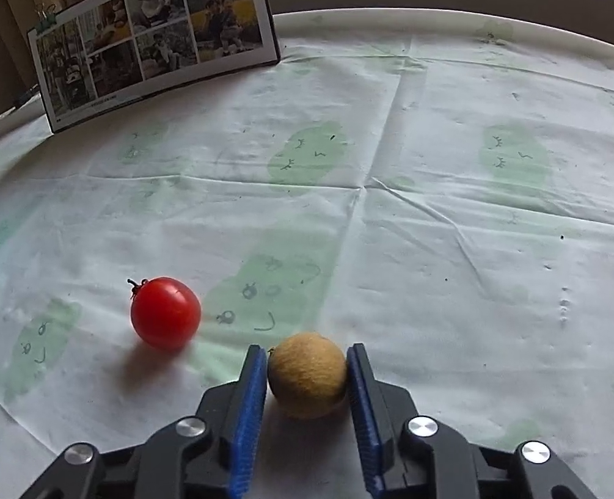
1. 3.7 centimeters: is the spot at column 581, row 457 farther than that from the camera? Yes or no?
yes
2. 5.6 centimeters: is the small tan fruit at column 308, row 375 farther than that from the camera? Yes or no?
yes
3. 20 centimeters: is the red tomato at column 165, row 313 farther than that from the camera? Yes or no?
no
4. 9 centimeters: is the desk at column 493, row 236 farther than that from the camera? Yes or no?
yes
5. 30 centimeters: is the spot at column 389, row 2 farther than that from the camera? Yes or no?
yes
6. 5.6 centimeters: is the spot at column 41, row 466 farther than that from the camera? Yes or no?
yes
